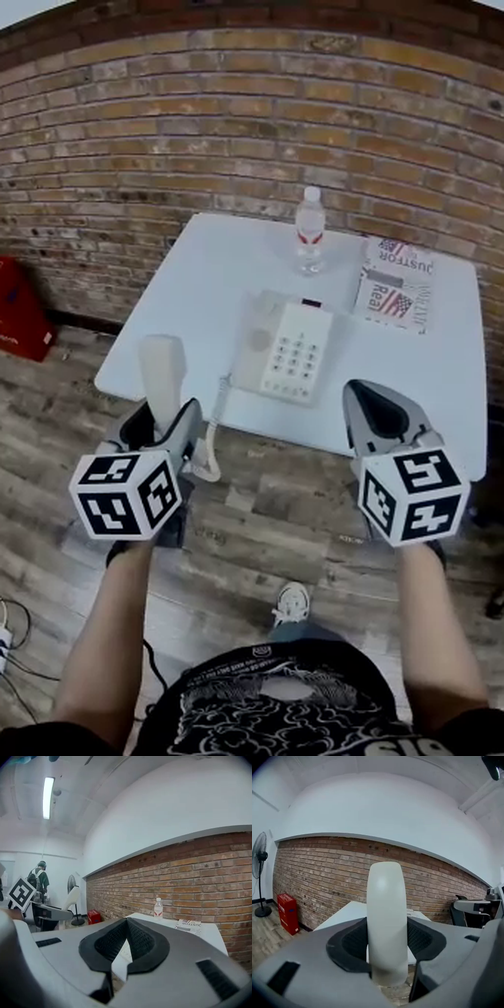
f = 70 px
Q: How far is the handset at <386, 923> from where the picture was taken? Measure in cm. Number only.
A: 7.1
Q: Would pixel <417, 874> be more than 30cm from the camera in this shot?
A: yes
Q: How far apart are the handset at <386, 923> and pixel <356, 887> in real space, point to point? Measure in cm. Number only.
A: 77.0
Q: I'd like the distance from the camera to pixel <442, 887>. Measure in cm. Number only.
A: 77.3
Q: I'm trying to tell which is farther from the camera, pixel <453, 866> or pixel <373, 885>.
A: pixel <453, 866>
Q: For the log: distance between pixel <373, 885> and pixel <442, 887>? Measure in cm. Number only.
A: 108.9
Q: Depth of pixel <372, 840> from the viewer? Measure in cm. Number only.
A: 73.4
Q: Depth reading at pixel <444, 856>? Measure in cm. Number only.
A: 62.5
